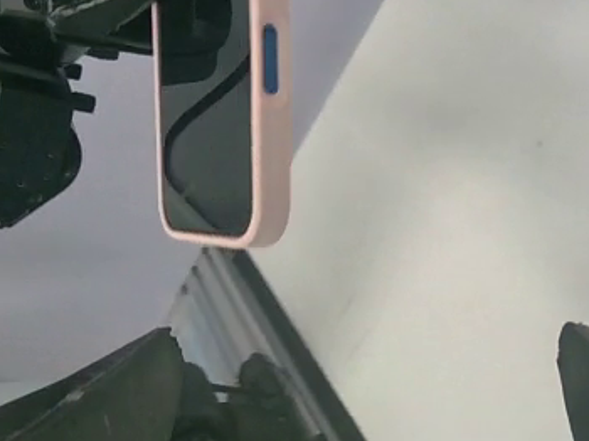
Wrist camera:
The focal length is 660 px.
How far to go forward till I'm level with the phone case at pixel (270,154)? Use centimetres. 5.9 cm along the approach axis.
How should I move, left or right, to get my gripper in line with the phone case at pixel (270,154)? Going by the photo, left.
